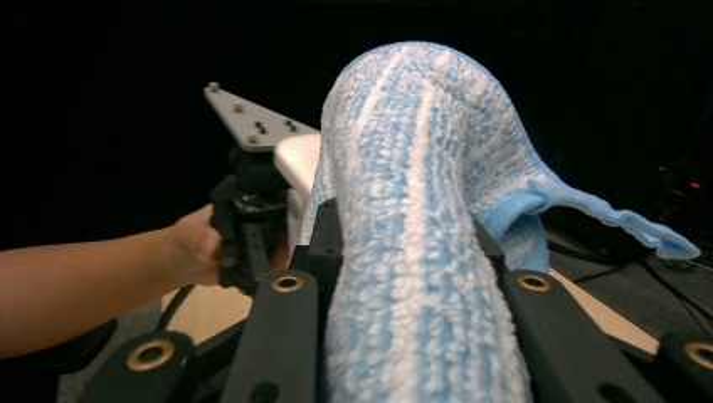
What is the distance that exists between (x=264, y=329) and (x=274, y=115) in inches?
7.96

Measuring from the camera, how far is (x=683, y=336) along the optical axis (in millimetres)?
62

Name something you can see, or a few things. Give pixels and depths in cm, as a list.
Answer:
- cloth (421, 234): 7.1 cm

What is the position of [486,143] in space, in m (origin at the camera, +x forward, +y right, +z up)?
(0.120, 0.043, 0.019)

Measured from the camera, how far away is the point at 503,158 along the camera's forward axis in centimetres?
12.7

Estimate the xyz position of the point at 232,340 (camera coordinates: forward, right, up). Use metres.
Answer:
(0.072, -0.024, -0.028)

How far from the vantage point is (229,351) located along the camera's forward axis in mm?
72

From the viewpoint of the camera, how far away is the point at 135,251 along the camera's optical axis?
313 millimetres

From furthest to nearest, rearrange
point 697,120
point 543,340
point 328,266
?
point 697,120
point 328,266
point 543,340

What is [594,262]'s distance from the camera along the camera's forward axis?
169.7 centimetres

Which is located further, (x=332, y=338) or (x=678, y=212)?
(x=678, y=212)

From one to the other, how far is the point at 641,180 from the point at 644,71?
42.3cm

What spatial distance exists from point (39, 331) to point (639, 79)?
180.9cm

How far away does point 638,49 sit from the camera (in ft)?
4.42

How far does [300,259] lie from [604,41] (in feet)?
5.69

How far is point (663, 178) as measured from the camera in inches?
67.78

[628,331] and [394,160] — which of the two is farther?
[628,331]

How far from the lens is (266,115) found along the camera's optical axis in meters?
0.24
